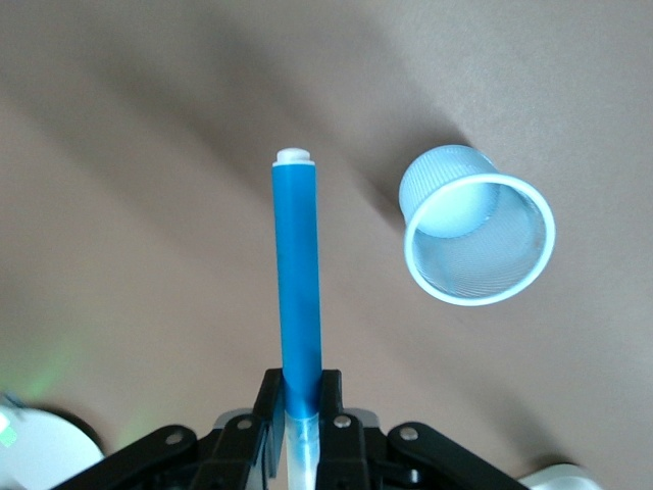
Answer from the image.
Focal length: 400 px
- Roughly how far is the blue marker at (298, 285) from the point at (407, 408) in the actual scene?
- Close to 35.6cm.
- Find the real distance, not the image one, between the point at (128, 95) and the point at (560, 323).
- That's roughly 42.4cm.
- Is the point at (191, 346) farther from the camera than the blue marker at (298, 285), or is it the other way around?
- The point at (191, 346) lies farther out.
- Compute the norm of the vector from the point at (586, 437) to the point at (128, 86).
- About 55.9cm, straight-line.
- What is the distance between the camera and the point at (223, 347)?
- Around 42.6cm.
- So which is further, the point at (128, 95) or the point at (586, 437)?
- The point at (586, 437) lies farther out.
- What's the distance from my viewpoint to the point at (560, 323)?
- It's 36.1cm away.
